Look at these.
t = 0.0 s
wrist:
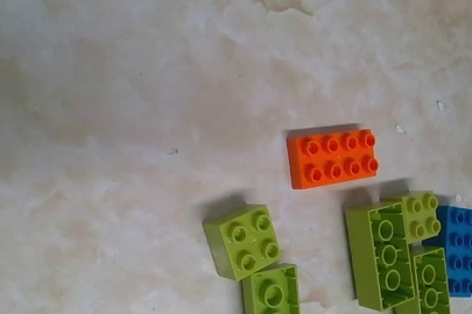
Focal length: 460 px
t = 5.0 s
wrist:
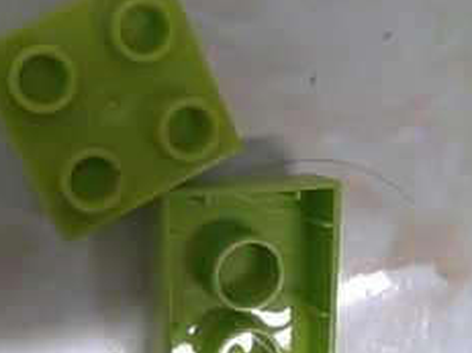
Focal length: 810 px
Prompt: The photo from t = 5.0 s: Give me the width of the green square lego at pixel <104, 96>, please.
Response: Approx. 31 mm.

